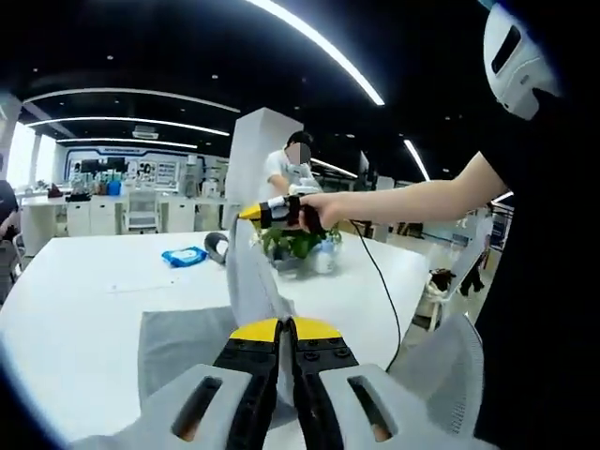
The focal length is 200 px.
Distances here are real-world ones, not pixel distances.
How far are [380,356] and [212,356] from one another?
0.363 m

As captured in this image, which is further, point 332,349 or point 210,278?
point 210,278

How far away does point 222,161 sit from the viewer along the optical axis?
549.3cm

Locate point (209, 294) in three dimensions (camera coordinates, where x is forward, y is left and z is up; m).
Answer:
(0.525, 0.243, -0.196)

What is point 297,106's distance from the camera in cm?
321.2

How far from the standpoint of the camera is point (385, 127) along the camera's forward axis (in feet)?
10.510

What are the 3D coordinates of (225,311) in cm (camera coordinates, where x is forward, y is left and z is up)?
(45.9, 17.2, -21.5)

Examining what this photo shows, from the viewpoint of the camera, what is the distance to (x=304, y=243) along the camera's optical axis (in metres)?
0.772

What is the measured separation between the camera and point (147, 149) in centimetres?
459.9

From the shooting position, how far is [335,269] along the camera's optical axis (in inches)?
35.10

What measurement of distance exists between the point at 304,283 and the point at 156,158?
648.2cm

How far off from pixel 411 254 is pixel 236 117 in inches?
174.89

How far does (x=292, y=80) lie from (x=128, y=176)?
5.302m

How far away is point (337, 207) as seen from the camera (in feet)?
1.229

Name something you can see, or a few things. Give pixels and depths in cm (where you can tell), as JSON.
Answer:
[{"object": "white bench", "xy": [84, 300]}, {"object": "grey towel", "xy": [183, 342], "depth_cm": 31.2}]

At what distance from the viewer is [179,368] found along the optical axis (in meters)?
0.243

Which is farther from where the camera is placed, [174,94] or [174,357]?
[174,94]
